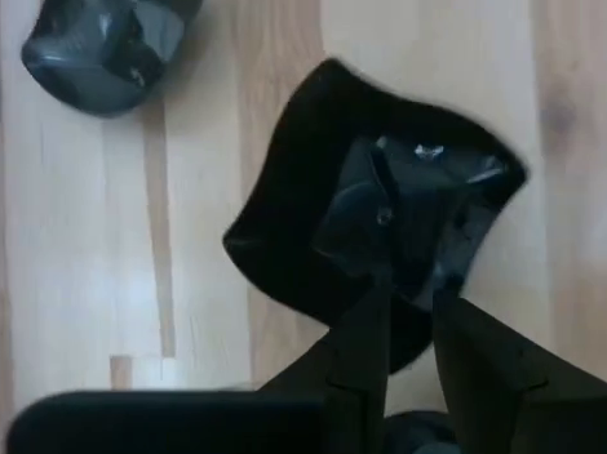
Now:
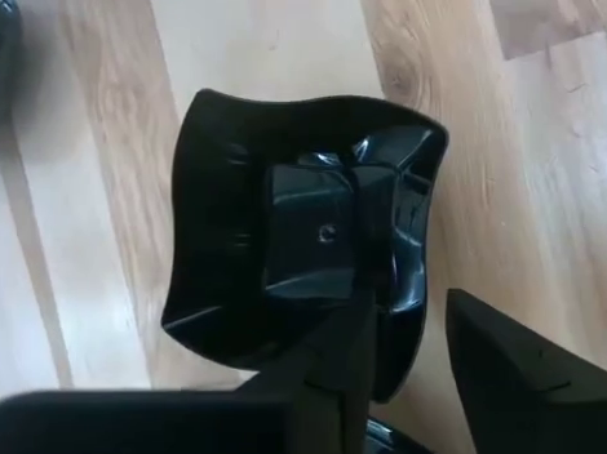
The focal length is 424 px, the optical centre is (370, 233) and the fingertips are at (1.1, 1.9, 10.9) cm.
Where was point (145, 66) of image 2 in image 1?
[303, 60]
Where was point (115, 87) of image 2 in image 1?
[269, 79]
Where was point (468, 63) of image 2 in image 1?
out of view
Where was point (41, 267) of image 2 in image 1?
[164, 225]
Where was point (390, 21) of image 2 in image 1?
[558, 65]
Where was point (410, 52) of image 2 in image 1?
[573, 95]
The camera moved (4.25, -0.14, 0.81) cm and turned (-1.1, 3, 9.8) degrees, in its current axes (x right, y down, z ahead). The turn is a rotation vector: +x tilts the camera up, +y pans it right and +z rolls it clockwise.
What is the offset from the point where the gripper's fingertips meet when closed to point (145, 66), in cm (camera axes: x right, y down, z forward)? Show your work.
Same point in image 1: (303, 60)
Lens distortion: small
Without the rotation = (303, 60) rotated by (1.1, -3, -9.8) degrees = (250, 65)
Parallax in x = 250 - 145 = 105 px
Pixels from centre = 250 - 370 = -120 px
Depth = (focal length · move right - pixels from centre · move ahead) / parallax = (424 · 4.25 - (-120) · 0.81) / 105 = (1802 - (-97.2)) / 105 = 1899.2 / 105 = 18.1 cm
Right of the camera = (x - centre x) · depth / focal length = (145 - 370) · 18.1 / 424 = -9.6 cm
Down from the camera = (y - centre y) · depth / focal length = (66 - 233) · 18.1 / 424 = -7.1 cm
From the fingertips = (right, down, depth) - fingertips = (-9.6, -7.1, 18.1) - (1.1, 1.9, 10.9) = (-10.7, -9.0, 7.2) cm
Is that point where the fingertips would close? no
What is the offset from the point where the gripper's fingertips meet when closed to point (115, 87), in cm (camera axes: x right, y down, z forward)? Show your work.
Same point in image 1: (269, 79)
Lens distortion: small
Without the rotation = (269, 79) rotated by (1.1, -3, -9.8) degrees = (218, 89)
Parallax in x = 218 - 115 = 103 px
Pixels from centre = 218 - 370 = -152 px
Depth = (focal length · move right - pixels from centre · move ahead) / parallax = (424 · 4.25 - (-152) · 0.81) / 103 = (1802 - (-123.12)) / 103 = 1925.12 / 103 = 18.7 cm
Right of the camera = (x - centre x) · depth / focal length = (115 - 370) · 18.7 / 424 = -11.2 cm
Down from the camera = (y - centre y) · depth / focal length = (87 - 233) · 18.7 / 424 = -6.4 cm
From the fingertips = (right, down, depth) - fingertips = (-11.2, -6.4, 18.7) - (1.1, 1.9, 10.9) = (-12.3, -8.3, 7.8) cm
Is that point where the fingertips would close? no
